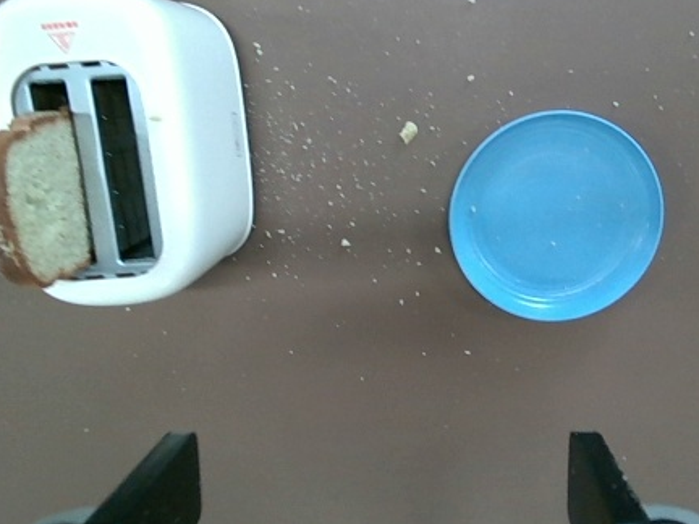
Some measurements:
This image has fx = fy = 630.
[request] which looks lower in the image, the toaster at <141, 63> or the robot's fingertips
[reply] In the image, the robot's fingertips appear lower than the toaster at <141, 63>.
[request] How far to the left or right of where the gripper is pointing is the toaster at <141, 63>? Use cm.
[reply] About 17.9 centimetres to the left, I think.
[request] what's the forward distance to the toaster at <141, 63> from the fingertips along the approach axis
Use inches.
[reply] The toaster at <141, 63>: 10.3 inches.
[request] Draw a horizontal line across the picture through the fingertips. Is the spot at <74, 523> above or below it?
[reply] The spot at <74, 523> appears below the fingertips in the picture.
